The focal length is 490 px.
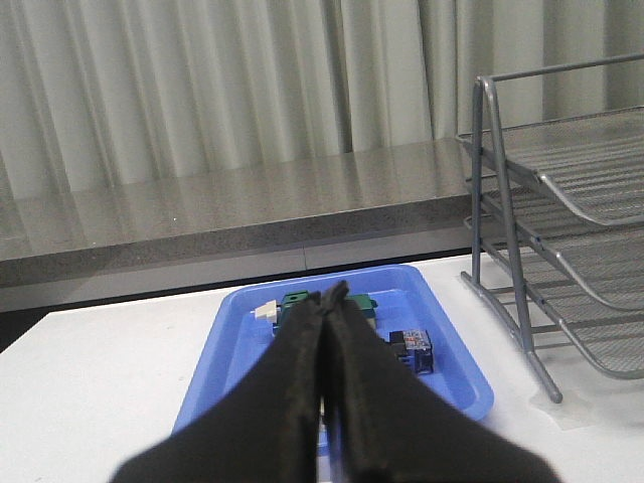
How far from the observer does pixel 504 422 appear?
40.3cm

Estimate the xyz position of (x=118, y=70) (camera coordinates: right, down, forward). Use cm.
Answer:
(-52.9, -38.3, 128.6)

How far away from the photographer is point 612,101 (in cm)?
129.9

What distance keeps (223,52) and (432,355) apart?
1016 mm

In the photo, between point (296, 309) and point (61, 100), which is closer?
point (296, 309)

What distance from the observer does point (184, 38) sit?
1276 millimetres

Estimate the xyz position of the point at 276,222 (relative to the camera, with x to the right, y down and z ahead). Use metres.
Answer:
(-0.071, 0.006, 0.746)

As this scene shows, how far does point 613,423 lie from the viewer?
383mm

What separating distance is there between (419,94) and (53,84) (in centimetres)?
93.5

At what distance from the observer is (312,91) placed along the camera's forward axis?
1285mm

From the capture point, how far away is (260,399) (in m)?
0.075

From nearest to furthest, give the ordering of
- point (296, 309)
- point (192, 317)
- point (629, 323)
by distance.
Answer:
point (296, 309), point (629, 323), point (192, 317)

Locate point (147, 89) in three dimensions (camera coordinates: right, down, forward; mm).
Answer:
(-465, -345, 1316)

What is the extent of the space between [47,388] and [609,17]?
139.8 cm

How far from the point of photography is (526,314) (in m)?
0.456

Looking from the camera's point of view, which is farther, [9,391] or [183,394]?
[9,391]

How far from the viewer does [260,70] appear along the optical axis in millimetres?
1278

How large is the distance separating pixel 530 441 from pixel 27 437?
1.516 feet

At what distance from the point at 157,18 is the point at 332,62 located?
45.2cm

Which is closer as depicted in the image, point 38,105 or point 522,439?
point 522,439

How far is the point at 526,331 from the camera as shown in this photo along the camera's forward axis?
1.505ft

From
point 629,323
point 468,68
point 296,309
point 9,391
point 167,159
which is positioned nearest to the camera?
point 296,309

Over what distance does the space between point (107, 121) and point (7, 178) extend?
1.012 ft
